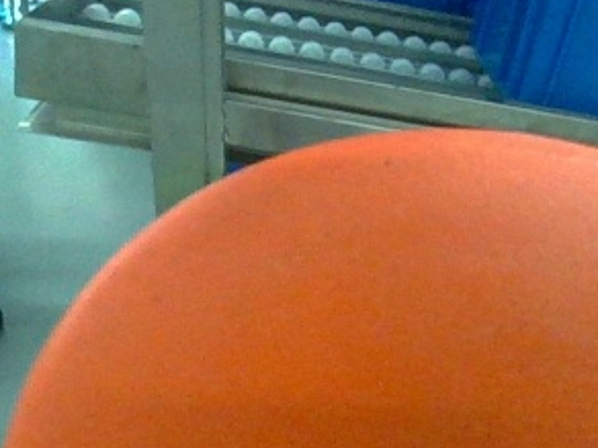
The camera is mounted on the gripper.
- Could you estimate how much farther the point at (422, 111) is from the camera than the point at (324, 334)?
- 28.5 in
- How far does the point at (324, 334) sit from the point at (500, 291)?
- 0.6 in
- Camera-to-point at (271, 97) range?
- 31.4 in
- Of the point at (564, 123) and the point at (308, 285), which one is farther from the camera?
- the point at (564, 123)
- Distance of the point at (500, 291) from the lens?
- 2.8 in
